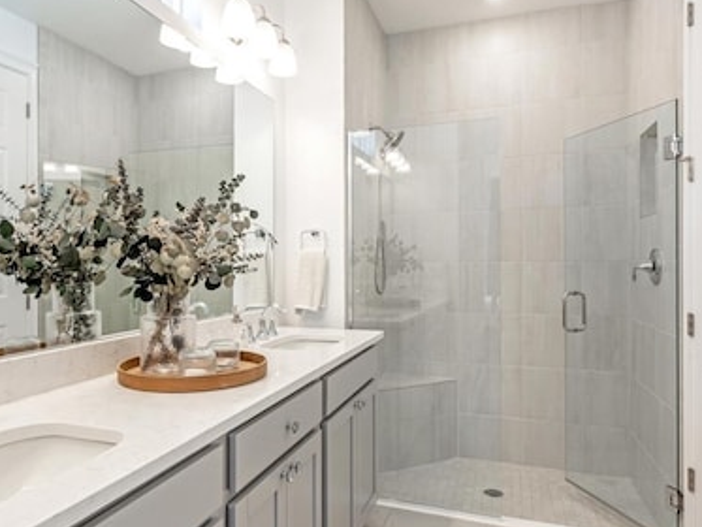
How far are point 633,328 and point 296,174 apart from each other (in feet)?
6.28

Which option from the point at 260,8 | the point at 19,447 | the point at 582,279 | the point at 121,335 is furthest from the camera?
the point at 582,279

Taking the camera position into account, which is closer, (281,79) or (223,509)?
(223,509)

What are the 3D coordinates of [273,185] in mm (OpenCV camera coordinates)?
(-396, -382, 2602)

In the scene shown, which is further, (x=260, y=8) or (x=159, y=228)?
(x=260, y=8)

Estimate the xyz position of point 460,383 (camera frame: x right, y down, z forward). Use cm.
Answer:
(66, 74, 308)

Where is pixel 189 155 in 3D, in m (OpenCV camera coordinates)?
(-0.61, -0.40, 1.92)

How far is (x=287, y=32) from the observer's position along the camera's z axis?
2.82 metres

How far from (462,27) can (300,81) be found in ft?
4.34

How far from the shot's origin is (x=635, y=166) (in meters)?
2.64

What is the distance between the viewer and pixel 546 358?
3.18m

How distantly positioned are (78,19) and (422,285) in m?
2.10

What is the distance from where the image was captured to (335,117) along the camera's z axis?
2687mm

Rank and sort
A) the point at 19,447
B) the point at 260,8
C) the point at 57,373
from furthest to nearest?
the point at 260,8 > the point at 57,373 > the point at 19,447

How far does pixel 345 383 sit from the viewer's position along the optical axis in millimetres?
1825

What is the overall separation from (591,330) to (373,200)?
141cm

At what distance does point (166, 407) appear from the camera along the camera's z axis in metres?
1.12

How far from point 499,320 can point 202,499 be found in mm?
2522

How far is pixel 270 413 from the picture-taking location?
1.24m

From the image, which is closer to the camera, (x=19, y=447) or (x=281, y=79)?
(x=19, y=447)

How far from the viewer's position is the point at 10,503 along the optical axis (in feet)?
2.07

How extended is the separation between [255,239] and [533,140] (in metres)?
1.90

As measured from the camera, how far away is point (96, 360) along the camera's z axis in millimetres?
1431
